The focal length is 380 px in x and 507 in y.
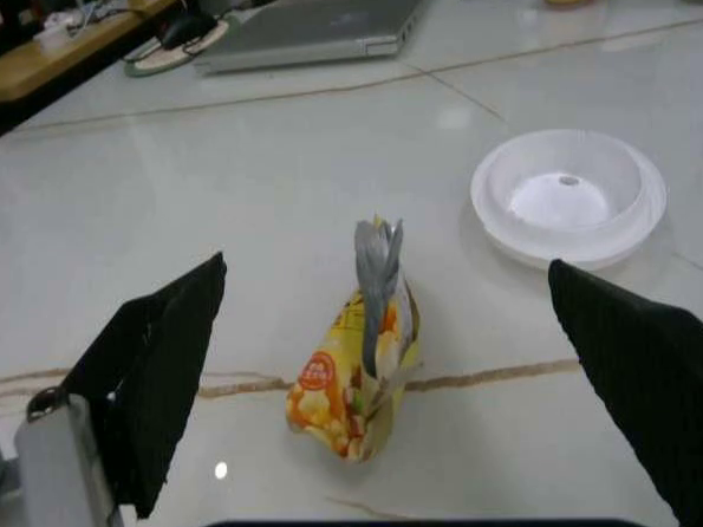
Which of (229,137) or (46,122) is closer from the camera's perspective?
(229,137)

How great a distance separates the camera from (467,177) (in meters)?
0.259

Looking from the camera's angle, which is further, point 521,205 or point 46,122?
point 46,122

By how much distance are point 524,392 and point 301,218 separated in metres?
0.169

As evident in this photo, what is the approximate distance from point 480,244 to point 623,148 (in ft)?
0.291

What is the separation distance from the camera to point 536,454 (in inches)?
5.74

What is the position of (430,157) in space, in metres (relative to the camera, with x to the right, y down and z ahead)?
(0.059, -0.059, 0.284)

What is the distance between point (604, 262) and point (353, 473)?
0.446ft

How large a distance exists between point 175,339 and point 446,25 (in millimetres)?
448

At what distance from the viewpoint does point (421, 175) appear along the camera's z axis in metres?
0.274

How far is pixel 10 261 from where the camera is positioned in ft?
1.089

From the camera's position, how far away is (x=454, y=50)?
396 mm

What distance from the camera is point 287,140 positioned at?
1.162 feet

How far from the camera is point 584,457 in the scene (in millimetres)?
141

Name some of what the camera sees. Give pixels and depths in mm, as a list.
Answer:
- yellow snack wrapper (356, 372): 155 mm
- white lid (568, 196): 226 mm

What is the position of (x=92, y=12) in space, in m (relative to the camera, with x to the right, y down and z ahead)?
(-0.873, -0.635, 1.265)

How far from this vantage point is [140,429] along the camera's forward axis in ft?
0.242

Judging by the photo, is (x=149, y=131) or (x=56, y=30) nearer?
(x=149, y=131)
